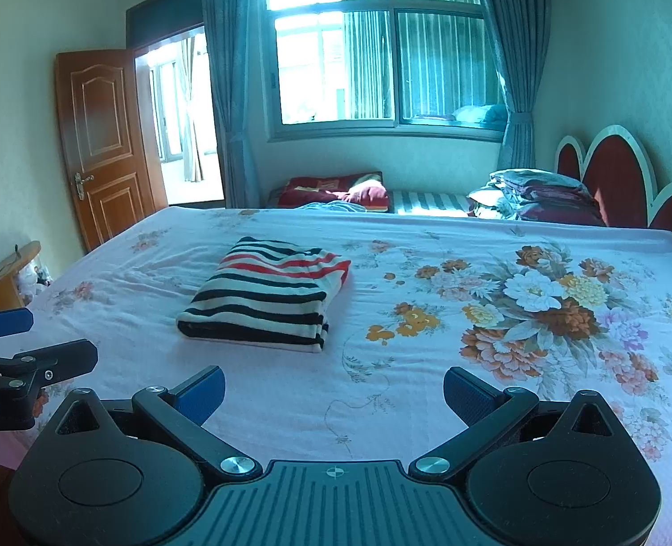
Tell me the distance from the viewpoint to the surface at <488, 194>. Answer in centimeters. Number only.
150.3
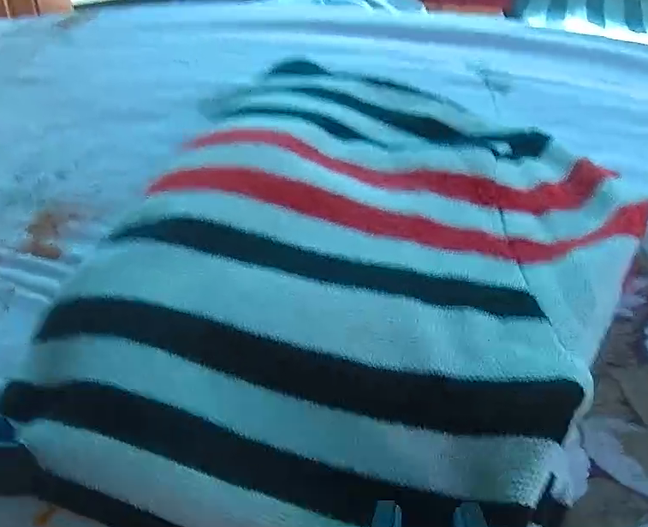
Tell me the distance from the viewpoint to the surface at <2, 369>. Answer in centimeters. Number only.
27.5
